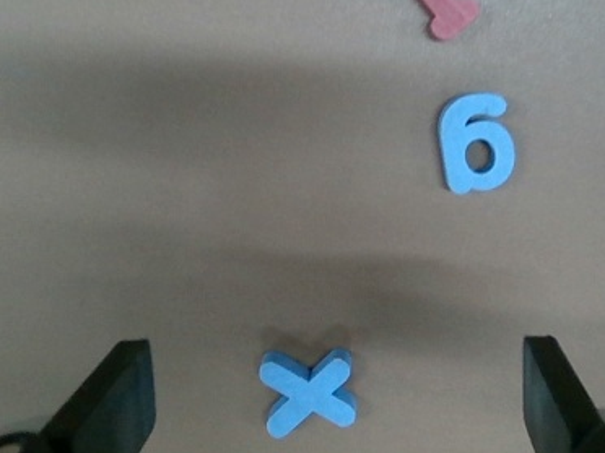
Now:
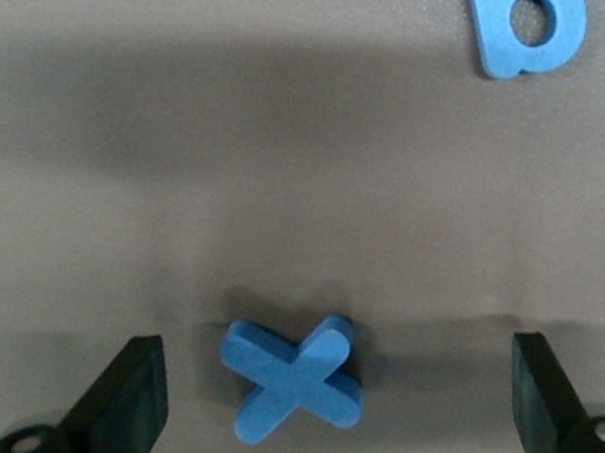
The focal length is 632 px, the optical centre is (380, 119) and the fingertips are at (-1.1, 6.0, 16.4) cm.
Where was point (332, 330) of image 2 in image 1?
[337, 358]
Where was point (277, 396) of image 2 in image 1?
[298, 404]
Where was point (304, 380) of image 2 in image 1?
[317, 393]
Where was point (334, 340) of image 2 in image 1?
[338, 365]
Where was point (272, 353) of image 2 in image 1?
[296, 373]
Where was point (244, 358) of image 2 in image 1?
[276, 377]
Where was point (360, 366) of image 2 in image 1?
[355, 383]
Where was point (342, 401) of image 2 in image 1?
[344, 408]
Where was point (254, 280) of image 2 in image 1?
[283, 323]
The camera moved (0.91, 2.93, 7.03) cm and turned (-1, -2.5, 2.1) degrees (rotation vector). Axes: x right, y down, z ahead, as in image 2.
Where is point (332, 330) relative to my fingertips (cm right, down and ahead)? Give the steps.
In image 1: (337, 358)
Lens distortion: small
Without the rotation = (337, 358) rotated by (1, 2.5, -2.1) degrees = (373, 346)
Disparity in x = 373 - 332 = 41 px
Pixels from centre = 373 - 380 = -7 px
Depth = (focal length * move right - pixels from centre * move ahead) / disparity = (632 * 0.91 - (-7) * 7.03) / 41 = (575.12 - (-49.21)) / 41 = 624.33 / 41 = 15.2 cm
Right of the camera = (x - centre x) * depth / focal length = (332 - 380) * 15.2 / 632 = -1.2 cm
Down from the camera = (y - centre y) * depth / focal length = (330 - 119) * 15.2 / 632 = 5.1 cm
From the fingertips = (right, down, depth) - fingertips = (-1.2, 5.1, 15.2) - (-1.1, 6.0, 16.4) = (-0.1, -0.9, -1.2) cm
Between the fingers? maybe
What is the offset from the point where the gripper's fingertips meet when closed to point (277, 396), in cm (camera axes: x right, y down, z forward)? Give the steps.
In image 1: (298, 404)
Lens distortion: small
Without the rotation = (298, 404) rotated by (1, 2.5, -2.1) degrees = (337, 392)
Disparity in x = 337 - 277 = 60 px
Pixels from centre = 337 - 380 = -43 px
Depth = (focal length * move right - pixels from centre * move ahead) / disparity = (632 * 0.91 - (-43) * 7.03) / 60 = (575.12 - (-302.29)) / 60 = 877.41 / 60 = 14.6 cm
Right of the camera = (x - centre x) * depth / focal length = (277 - 380) * 14.6 / 632 = -2.4 cm
Down from the camera = (y - centre y) * depth / focal length = (396 - 119) * 14.6 / 632 = 6.4 cm
From the fingertips = (right, down, depth) - fingertips = (-2.4, 6.4, 14.6) - (-1.1, 6.0, 16.4) = (-1.3, 0.4, -1.8) cm
Between the fingers? yes
